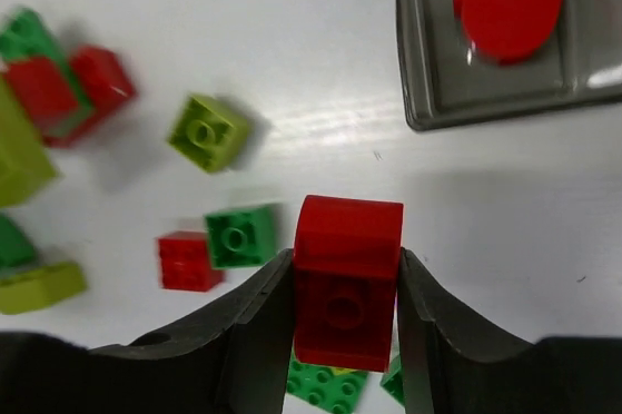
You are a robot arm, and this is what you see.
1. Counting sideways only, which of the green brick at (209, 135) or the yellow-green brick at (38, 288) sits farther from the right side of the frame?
the yellow-green brick
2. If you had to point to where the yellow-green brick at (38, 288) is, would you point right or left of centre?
left
